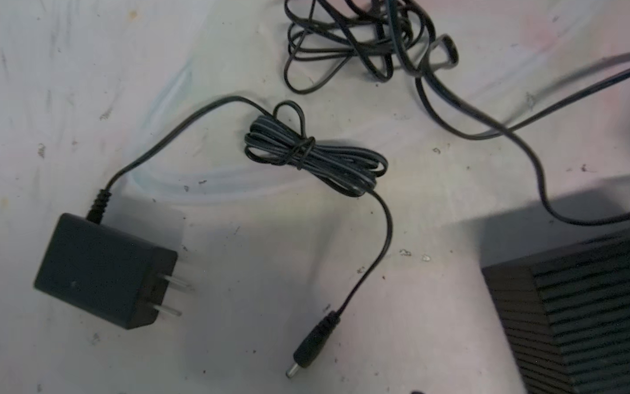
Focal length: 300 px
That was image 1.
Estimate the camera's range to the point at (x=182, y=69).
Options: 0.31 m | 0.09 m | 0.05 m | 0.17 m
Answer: 0.17 m
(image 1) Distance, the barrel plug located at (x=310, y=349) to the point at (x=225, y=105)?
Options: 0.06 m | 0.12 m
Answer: 0.12 m
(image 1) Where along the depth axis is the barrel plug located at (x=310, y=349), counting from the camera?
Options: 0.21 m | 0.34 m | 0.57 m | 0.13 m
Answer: 0.13 m
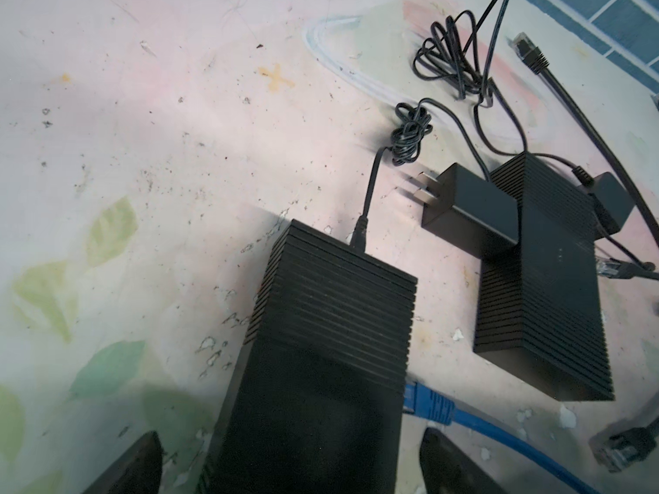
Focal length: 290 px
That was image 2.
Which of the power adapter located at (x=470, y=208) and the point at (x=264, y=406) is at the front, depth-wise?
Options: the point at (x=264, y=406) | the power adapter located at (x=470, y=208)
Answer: the point at (x=264, y=406)
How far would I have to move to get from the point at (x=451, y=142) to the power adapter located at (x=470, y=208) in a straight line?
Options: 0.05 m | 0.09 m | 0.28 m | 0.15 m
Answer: 0.09 m
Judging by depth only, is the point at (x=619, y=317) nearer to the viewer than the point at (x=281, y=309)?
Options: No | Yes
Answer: No
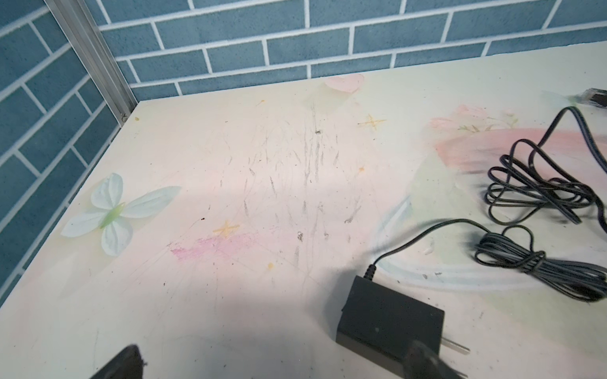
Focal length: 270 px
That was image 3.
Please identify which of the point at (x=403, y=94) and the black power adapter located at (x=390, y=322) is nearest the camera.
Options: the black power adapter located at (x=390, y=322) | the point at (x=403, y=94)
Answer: the black power adapter located at (x=390, y=322)
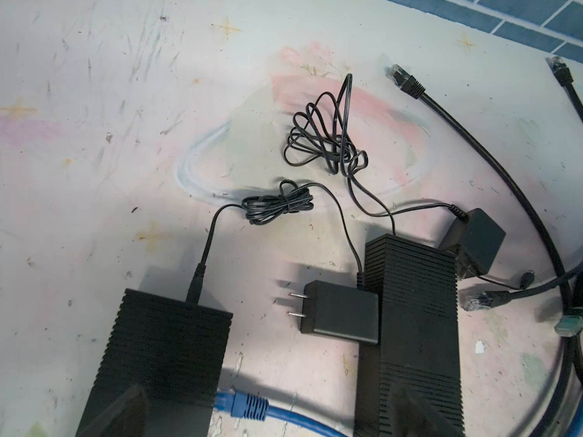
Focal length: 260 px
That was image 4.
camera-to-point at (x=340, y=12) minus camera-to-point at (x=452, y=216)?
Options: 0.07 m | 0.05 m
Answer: 0.07 m
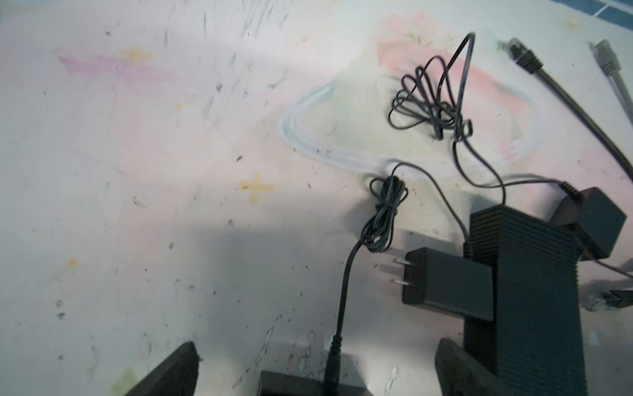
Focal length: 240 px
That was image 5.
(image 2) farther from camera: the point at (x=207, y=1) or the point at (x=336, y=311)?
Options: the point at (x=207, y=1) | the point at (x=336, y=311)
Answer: the point at (x=207, y=1)
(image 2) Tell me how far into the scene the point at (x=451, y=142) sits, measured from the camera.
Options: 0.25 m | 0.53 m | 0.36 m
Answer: 0.25 m
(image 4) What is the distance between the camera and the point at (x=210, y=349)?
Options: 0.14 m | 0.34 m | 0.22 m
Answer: 0.14 m
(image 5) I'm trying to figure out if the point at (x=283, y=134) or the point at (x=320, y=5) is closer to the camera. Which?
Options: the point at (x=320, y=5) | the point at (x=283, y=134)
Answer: the point at (x=283, y=134)
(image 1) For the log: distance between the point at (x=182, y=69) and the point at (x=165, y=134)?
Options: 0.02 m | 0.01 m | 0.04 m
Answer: 0.04 m
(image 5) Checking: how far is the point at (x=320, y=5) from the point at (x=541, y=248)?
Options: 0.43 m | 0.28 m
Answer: 0.28 m
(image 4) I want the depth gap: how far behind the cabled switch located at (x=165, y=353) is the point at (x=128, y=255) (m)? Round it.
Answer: 0.04 m
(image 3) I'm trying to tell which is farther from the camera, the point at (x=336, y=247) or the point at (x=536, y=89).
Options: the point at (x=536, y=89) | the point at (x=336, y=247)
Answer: the point at (x=536, y=89)
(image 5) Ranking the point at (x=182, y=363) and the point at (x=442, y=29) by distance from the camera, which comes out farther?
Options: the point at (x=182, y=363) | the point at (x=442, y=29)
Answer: the point at (x=442, y=29)
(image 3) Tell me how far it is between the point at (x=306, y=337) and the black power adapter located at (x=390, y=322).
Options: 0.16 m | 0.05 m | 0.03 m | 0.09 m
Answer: 0.05 m
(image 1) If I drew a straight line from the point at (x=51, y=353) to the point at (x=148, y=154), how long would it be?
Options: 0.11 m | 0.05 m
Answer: 0.11 m
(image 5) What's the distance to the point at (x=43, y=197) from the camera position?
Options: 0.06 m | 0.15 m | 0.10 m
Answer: 0.15 m
